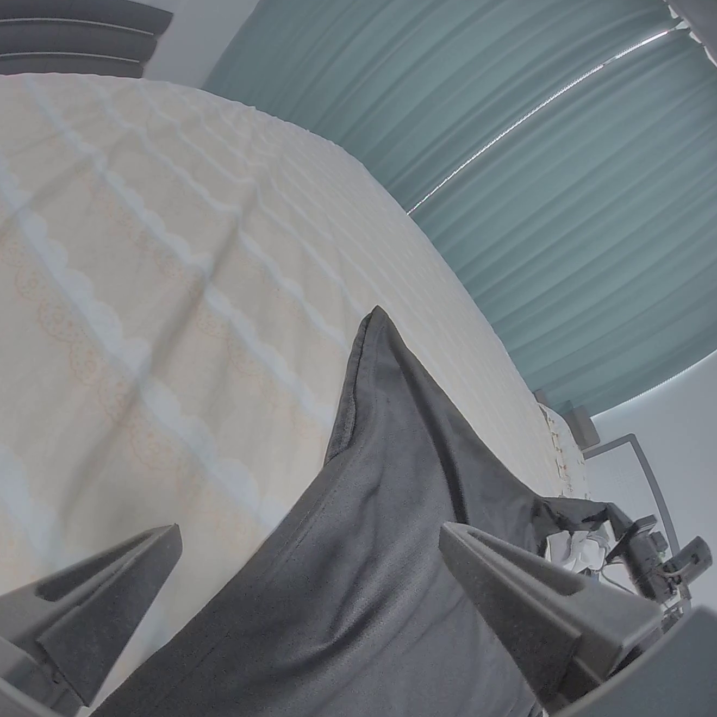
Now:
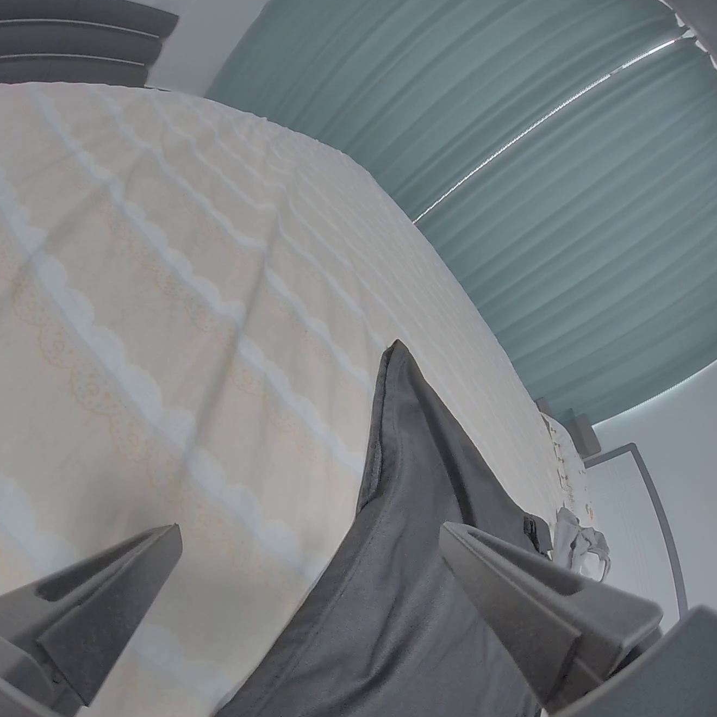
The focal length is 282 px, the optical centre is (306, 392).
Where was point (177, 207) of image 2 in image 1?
[156, 177]
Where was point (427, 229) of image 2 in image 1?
[422, 220]
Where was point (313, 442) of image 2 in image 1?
[278, 388]
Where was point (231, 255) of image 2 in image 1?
[205, 218]
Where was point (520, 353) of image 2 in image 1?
[517, 344]
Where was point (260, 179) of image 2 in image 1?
[242, 158]
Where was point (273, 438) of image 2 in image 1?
[234, 379]
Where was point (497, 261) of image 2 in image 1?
[492, 251]
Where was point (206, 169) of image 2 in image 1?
[188, 147]
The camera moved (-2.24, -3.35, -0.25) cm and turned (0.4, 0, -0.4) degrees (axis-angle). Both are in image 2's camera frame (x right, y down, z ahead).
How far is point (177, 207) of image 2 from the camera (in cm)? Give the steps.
In image 1: (156, 177)
Lens distortion: too large to triangulate
Depth: about 18.9 cm
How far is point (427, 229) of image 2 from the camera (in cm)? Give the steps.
In image 1: (422, 220)
Lens distortion: too large to triangulate
Depth: about 129.1 cm
